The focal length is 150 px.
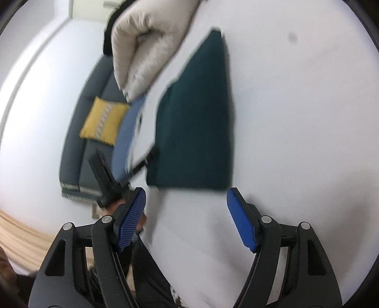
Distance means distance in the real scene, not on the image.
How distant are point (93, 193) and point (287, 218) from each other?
1.872m

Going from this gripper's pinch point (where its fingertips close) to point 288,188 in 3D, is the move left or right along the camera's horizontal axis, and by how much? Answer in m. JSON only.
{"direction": "right", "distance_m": 0.071}

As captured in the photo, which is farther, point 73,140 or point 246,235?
point 73,140

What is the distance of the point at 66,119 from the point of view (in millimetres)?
1530

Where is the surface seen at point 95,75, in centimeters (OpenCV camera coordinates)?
(-118.1, -103.9, 144.7)

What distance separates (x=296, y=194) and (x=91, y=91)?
2.068m

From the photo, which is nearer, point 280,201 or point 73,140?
point 280,201

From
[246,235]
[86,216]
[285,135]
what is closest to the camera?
[246,235]

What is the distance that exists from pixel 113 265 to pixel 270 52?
19.9cm

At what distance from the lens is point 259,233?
0.201ft

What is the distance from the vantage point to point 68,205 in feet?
4.610

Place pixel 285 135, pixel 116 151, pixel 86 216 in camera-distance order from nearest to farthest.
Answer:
1. pixel 285 135
2. pixel 116 151
3. pixel 86 216

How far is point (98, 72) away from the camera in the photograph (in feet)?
4.746

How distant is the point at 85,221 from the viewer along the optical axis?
148.8 cm

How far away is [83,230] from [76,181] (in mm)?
1876

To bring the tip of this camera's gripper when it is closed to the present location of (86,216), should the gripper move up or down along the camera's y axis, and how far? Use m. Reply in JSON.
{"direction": "down", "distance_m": 0.785}

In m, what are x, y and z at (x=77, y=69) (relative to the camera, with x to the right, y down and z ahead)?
(-1.701, -1.330, 1.532)

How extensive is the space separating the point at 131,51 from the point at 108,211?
78.5cm

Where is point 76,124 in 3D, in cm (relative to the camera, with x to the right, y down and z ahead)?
(-135.0, -37.2, 142.6)

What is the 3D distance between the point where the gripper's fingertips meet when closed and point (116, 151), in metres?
1.190

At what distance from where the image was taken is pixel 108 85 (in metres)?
1.507

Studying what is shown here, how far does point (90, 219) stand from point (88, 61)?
2348mm

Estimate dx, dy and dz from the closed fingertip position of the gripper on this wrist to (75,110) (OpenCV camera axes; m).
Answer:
(-1.405, -0.610, 1.304)

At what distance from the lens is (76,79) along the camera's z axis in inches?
61.02

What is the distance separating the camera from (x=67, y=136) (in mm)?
1382

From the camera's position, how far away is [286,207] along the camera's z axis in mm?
80

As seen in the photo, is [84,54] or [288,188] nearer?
[288,188]
